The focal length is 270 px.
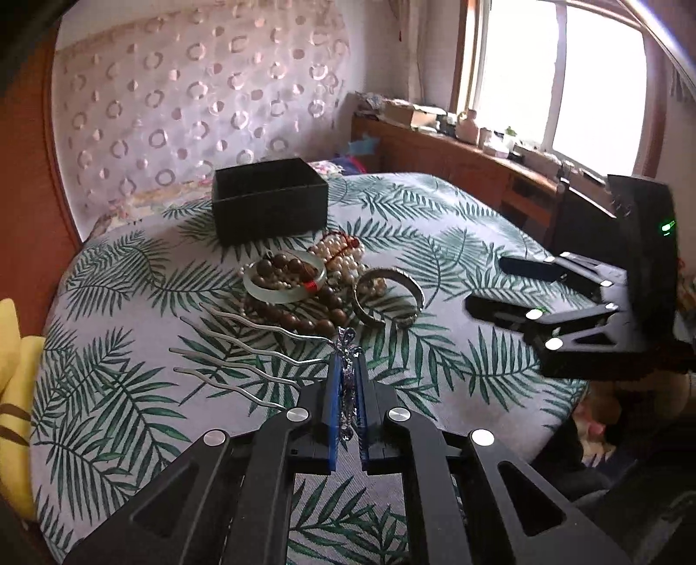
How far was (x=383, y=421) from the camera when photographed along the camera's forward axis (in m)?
0.078

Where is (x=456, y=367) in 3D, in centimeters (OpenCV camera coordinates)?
(8.2, 5.4, 18.5)

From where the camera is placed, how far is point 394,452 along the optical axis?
6.7 cm

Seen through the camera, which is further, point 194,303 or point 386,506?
point 194,303

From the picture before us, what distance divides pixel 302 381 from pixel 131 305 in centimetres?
19.0

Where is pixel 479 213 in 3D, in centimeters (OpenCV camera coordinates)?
(22.2, -13.9, 39.7)

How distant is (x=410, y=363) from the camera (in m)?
0.186

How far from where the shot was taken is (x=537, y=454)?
12.8 centimetres

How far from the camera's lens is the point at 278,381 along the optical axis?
16.7 centimetres

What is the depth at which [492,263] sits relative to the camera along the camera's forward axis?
292 mm

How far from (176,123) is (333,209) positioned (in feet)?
6.214

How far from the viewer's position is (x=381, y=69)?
1714 mm

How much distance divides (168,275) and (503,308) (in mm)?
296

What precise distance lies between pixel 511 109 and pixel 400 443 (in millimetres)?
2103

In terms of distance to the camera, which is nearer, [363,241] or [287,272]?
[287,272]

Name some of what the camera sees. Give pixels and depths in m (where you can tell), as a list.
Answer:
- silver hair comb [244,347]: 0.184 m
- silver bangle [389,300]
- pale green bangle [285,282]
- open black box [270,197]: 0.256 m

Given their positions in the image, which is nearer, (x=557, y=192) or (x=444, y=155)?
(x=557, y=192)

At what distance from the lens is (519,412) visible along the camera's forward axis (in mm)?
155
